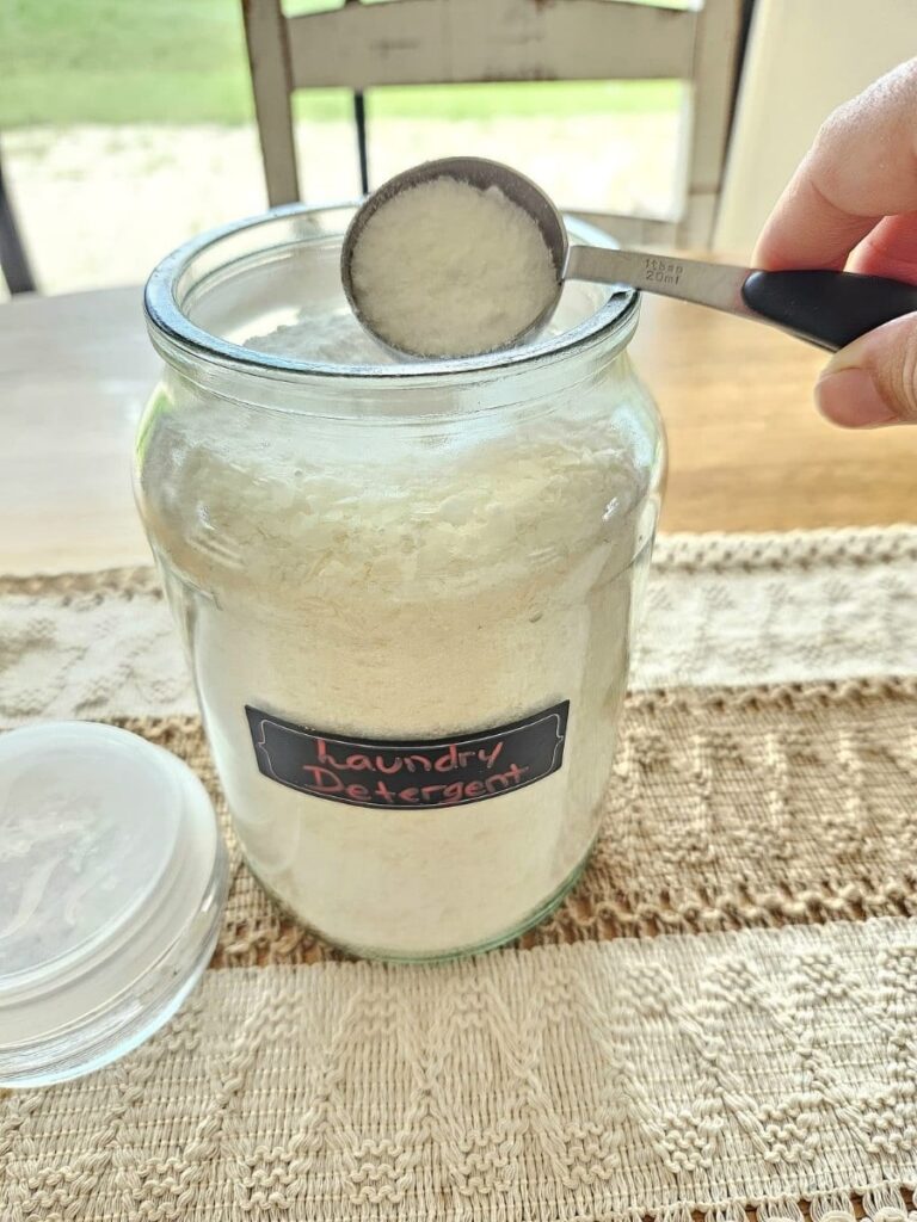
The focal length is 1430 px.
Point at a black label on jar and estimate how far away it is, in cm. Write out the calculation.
Position in the image: (410, 761)
Edge pixels: (258, 764), (561, 759)
Size in pixels = sqrt((561 - 258)^2 + (764 - 759)^2) = 303 px
True size ≈ 7.0 cm
Depth = focal length * true size / size in pixels = 1430 * 7.0 / 303 = 33.0 cm
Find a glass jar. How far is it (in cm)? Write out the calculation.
Position in the image: (399, 586)
Edge pixels: (313, 213), (478, 946)
Size in pixels = sqrt((478 - 313)^2 + (946 - 213)^2) = 751 px
True size ≈ 17.0 cm
Depth = focal length * true size / size in pixels = 1430 * 17.0 / 751 = 32.4 cm
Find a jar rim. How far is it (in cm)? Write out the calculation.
Position in the image: (414, 369)
Edge pixels: (143, 303), (627, 337)
Size in pixels = sqrt((627 - 143)^2 + (337 - 303)^2) = 485 px
True size ≈ 10.2 cm
Depth = focal length * true size / size in pixels = 1430 * 10.2 / 485 = 30.1 cm
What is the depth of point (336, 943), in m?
0.383
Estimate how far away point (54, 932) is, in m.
0.352
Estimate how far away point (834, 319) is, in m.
0.329
